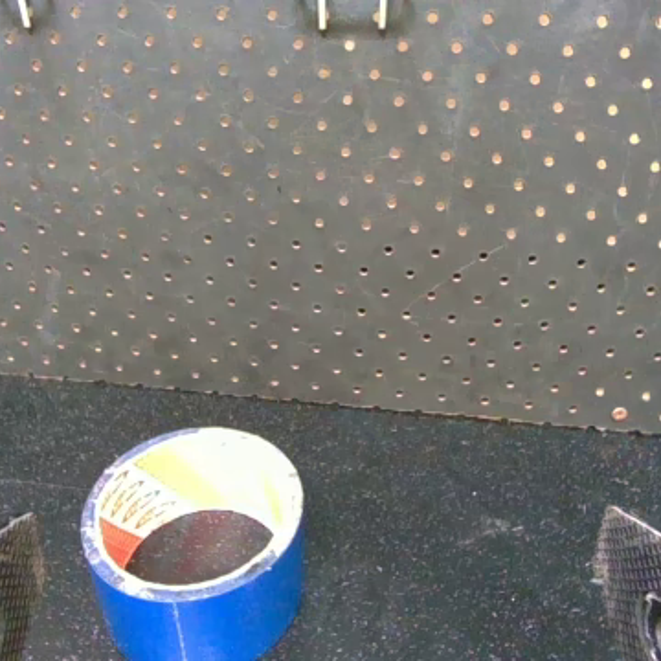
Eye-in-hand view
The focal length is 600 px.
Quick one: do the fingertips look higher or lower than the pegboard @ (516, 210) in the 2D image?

In the 2D image, the fingertips appear lower than the pegboard @ (516, 210).

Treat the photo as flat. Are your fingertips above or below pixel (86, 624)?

The fingertips appear above pixel (86, 624) in the photo.

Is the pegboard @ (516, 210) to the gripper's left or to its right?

My answer: right.

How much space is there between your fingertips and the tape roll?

Distance is 21.3 cm.

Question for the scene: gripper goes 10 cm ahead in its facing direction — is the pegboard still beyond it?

Yes

